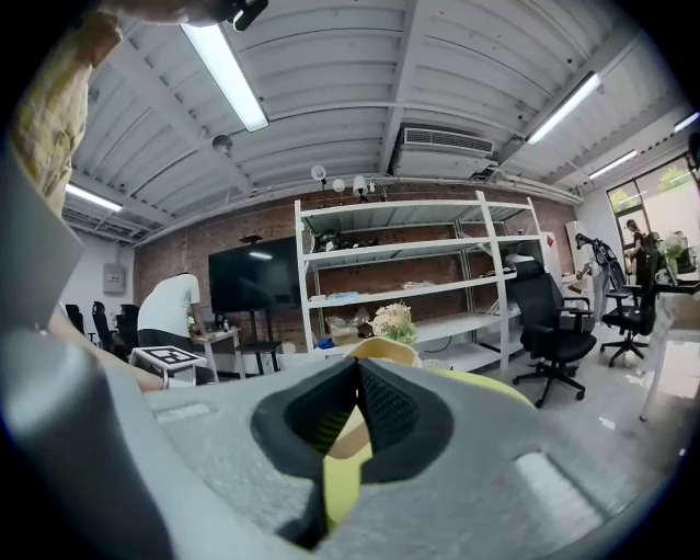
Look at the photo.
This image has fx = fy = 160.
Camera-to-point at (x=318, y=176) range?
1.60 m

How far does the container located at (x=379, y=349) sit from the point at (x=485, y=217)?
2.09 m

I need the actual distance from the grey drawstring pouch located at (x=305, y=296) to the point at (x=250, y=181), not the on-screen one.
Grey drawstring pouch not visible

